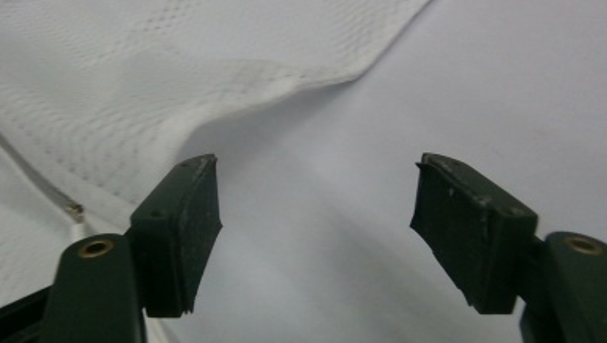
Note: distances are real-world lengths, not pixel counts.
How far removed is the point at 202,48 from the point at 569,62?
19.8 centimetres

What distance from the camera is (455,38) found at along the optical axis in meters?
0.191

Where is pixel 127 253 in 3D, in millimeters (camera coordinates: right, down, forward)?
(-33, 15, 63)

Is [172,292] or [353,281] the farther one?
[353,281]

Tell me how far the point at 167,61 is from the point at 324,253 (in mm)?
150

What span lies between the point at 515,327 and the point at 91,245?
130 mm

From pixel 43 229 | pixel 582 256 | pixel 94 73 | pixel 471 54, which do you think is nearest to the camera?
pixel 582 256

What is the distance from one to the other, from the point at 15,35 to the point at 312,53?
0.735 feet

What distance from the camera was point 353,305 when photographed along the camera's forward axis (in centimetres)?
12.8

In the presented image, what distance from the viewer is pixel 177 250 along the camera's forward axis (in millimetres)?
69

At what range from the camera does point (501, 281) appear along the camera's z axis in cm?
7.4

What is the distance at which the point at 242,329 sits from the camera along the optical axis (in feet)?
0.422

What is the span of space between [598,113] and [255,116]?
0.518 ft

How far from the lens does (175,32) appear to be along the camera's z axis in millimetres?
220

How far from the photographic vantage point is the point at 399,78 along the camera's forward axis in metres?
0.180

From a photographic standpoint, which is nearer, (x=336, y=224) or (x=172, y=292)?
(x=172, y=292)

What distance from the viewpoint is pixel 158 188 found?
0.264 feet

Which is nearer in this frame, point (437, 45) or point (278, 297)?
point (278, 297)

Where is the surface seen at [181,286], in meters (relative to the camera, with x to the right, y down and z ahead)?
(-0.025, 0.023, 0.070)

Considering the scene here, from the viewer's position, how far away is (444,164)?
9.3 cm

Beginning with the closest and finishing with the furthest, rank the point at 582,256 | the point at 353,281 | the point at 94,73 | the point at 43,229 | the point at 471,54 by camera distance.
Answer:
the point at 582,256 → the point at 353,281 → the point at 43,229 → the point at 471,54 → the point at 94,73

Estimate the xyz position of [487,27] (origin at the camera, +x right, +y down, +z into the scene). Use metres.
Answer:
(0.102, -0.080, 0.192)

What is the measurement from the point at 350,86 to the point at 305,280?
0.100 m
